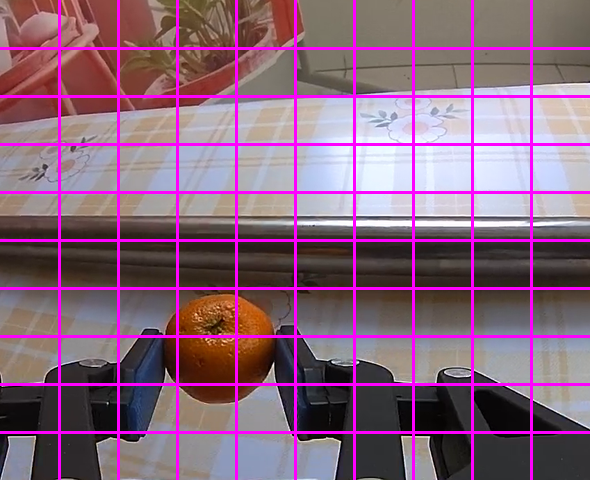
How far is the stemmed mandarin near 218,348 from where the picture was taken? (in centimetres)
Approx. 13.1 centimetres.

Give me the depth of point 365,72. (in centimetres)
Approx. 134.1 centimetres.

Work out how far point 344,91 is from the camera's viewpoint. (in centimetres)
Approx. 126.4 centimetres.

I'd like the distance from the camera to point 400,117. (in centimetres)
Approx. 34.9 centimetres.

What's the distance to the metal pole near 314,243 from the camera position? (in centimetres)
Approx. 24.4 centimetres.

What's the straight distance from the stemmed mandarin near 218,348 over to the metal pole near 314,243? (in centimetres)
Approx. 11.9 centimetres.

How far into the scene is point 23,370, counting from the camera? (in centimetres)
Approx. 24.7 centimetres.

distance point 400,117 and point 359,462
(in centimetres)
Approx. 31.1 centimetres.

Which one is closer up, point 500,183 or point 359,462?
Point 359,462.

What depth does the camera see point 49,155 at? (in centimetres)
Approx. 40.7 centimetres.

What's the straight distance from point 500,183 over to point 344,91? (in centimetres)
Approx. 103.7 centimetres.

